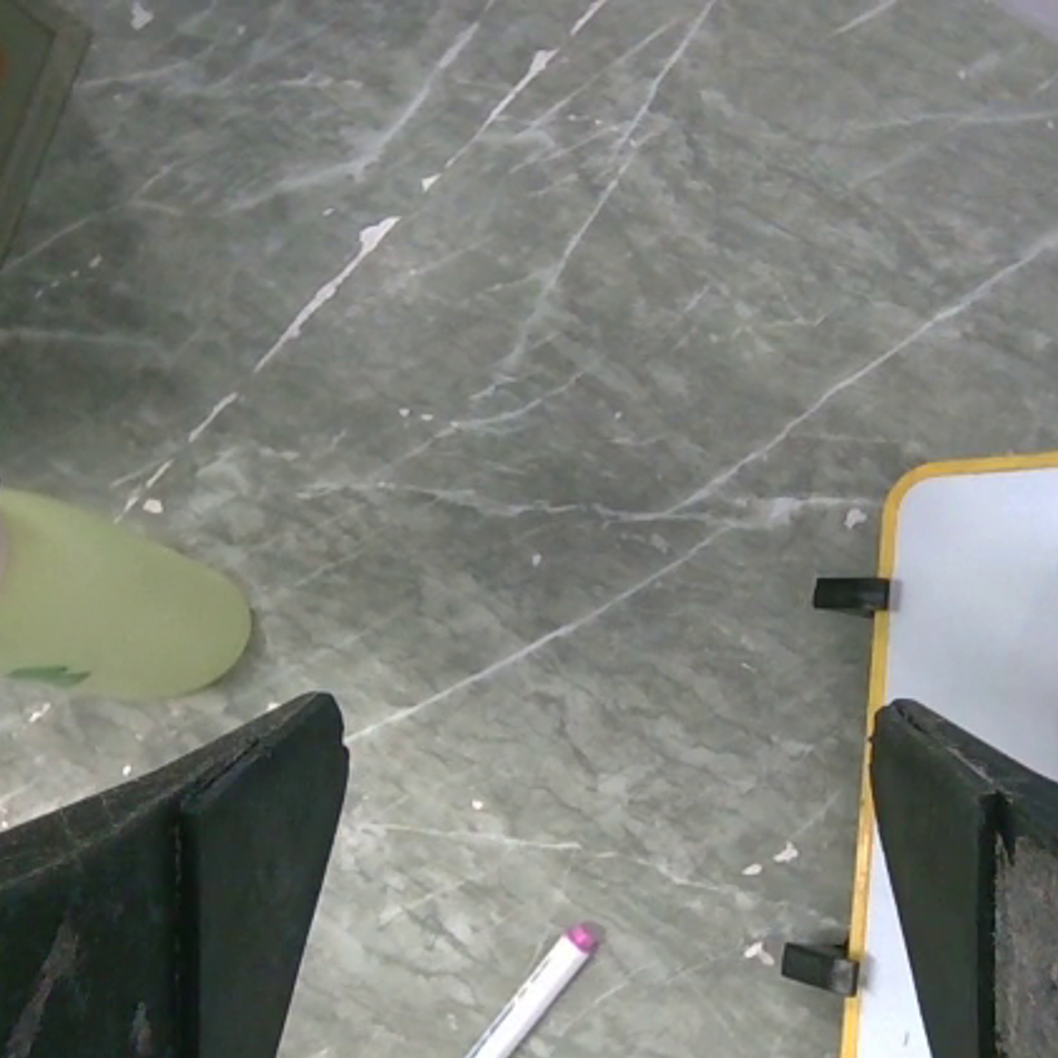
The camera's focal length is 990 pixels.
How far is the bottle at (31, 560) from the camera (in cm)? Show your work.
True size: about 5.9 cm
Edge pixels: (5, 674), (46, 498)
Size in the image = sqrt((46 - 5)^2 + (674 - 498)^2) = 181 px
Depth = focal length * true size / size in the image = 990 * 5.9 / 181 = 32.3 cm
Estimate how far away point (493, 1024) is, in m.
0.395
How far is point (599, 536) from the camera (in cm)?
43.8
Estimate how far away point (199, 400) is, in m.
0.457
